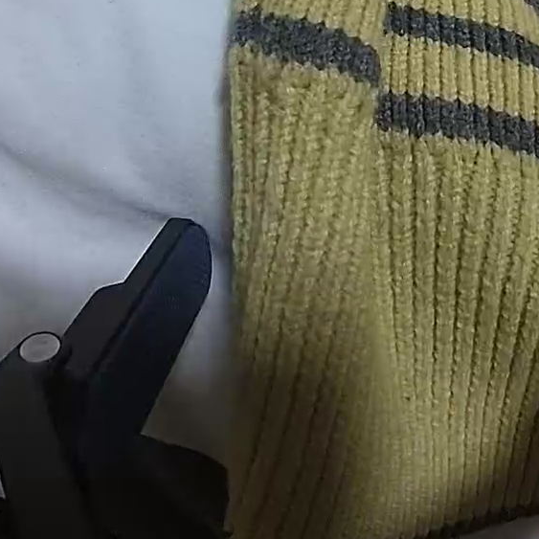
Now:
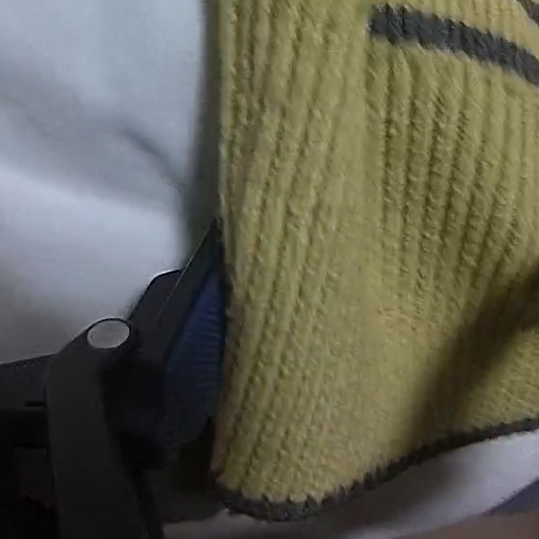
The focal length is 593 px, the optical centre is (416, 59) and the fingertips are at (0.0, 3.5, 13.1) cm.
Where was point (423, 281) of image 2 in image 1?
[458, 368]
